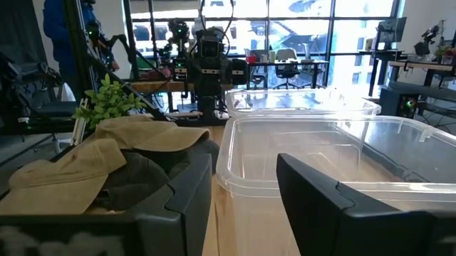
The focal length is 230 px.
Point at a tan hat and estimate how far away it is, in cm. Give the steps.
Position in the image: (141, 134)
Endpoints: (151, 150), (153, 121)
Apparent size = sqrt((153 - 151)**2 + (150 - 121)**2) = 29 px
Real size ~ 6.2 cm
Depth = focal length * real size / apparent size = 230 * 6.2 / 29 = 49.2 cm
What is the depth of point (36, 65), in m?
0.855
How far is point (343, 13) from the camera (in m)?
3.879
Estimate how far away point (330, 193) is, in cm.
6.8
